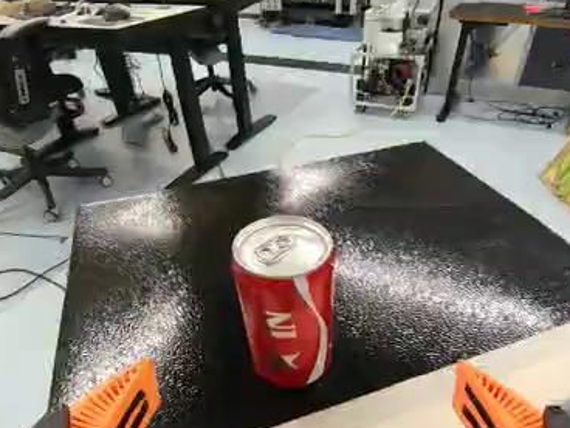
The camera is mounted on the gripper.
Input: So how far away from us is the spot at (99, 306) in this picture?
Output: 12.3 inches
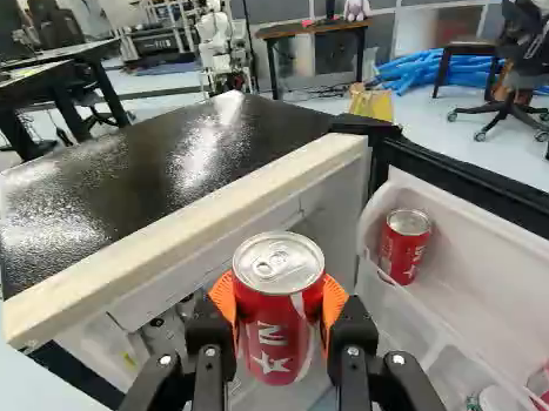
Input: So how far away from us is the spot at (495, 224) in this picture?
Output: 11.1 inches
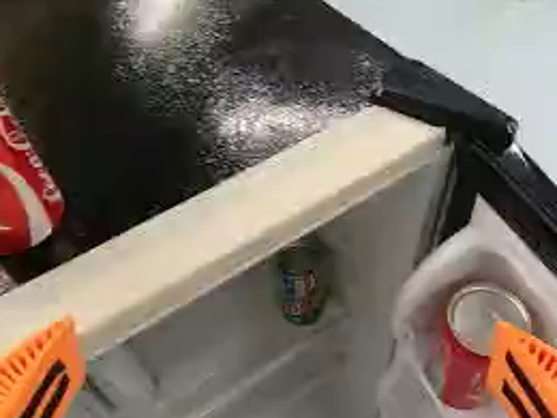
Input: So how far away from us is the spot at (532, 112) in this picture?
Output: 59.9 inches
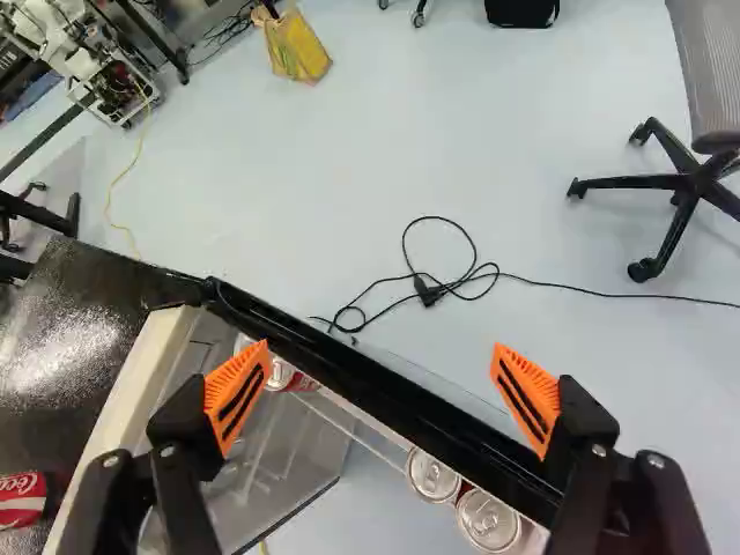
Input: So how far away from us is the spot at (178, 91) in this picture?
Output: 85.7 inches
